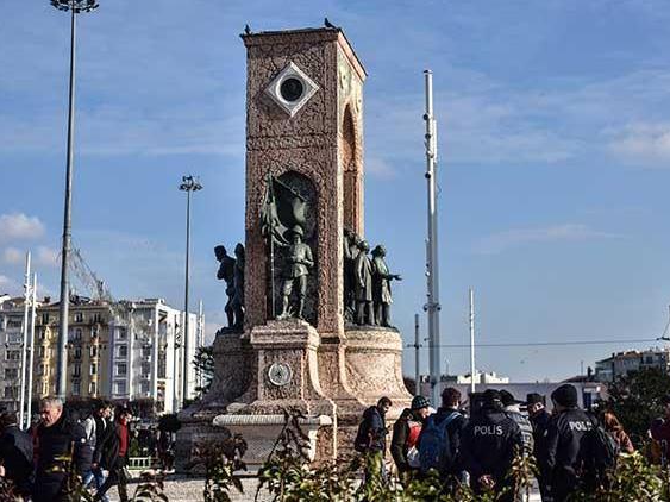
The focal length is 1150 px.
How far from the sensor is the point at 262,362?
19.1 m

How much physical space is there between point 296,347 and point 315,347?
599mm

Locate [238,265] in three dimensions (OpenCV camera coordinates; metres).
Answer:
(-1.72, 0.27, 20.63)

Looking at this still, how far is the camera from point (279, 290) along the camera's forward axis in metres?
19.9

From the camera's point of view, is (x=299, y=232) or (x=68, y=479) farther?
(x=299, y=232)

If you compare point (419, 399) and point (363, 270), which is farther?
point (363, 270)

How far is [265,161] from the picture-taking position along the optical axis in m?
20.5

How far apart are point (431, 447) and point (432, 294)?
1306 cm

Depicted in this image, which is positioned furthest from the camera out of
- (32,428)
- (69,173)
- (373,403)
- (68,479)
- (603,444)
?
(69,173)

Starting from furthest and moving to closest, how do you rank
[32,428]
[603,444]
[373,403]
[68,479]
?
[373,403], [32,428], [603,444], [68,479]

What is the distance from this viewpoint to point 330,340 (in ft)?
65.4

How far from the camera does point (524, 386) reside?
46240 millimetres

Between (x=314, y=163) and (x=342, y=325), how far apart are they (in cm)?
289

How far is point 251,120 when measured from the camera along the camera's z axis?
20609 mm

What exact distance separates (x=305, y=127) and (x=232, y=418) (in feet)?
17.6

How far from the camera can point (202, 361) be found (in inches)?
1973

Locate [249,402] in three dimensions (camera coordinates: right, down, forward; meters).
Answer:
(-1.41, 2.50, 19.05)

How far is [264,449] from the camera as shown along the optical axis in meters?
18.0

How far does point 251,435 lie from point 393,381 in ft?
11.1

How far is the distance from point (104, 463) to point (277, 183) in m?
7.02

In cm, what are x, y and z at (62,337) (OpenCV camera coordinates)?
(-616, 195, 2616)

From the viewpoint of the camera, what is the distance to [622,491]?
676 cm

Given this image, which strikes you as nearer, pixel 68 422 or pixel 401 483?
pixel 401 483
